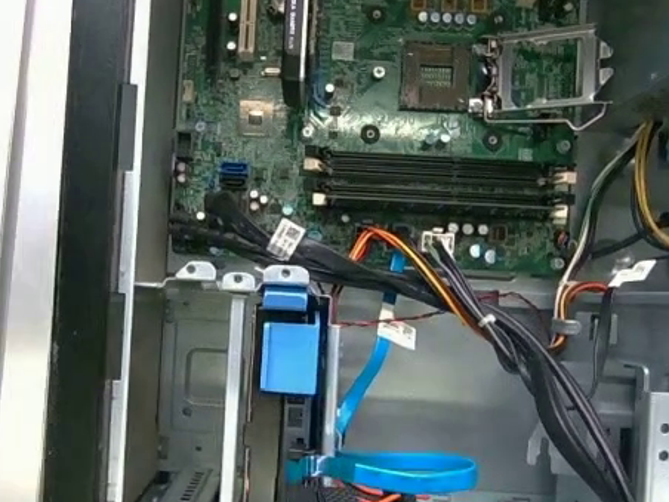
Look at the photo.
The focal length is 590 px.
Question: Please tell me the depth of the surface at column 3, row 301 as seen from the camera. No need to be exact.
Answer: 37 centimeters

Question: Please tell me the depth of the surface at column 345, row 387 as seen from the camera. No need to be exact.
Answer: 37 centimeters

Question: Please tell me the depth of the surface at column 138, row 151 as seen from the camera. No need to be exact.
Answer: 21 centimeters

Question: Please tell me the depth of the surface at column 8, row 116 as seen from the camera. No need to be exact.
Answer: 38 centimeters

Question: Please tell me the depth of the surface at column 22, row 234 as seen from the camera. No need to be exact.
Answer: 37 centimeters

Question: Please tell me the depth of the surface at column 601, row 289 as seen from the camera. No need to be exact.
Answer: 34 centimeters

